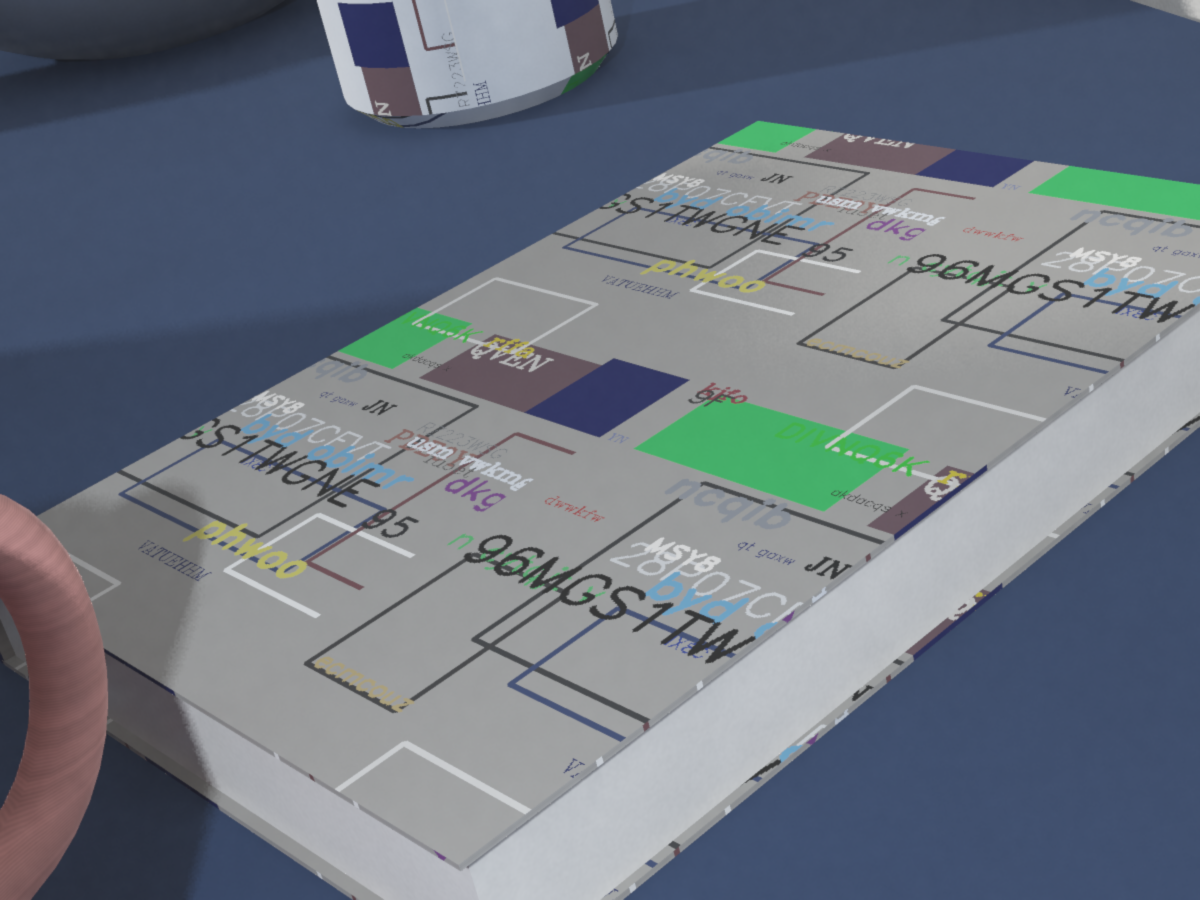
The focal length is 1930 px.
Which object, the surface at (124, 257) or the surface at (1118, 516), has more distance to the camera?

The surface at (124, 257).

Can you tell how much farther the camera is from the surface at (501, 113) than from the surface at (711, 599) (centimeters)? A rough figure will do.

Approx. 27 cm.

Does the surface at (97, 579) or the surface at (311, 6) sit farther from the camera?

The surface at (311, 6).

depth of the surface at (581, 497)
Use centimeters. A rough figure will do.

Approx. 29 cm.

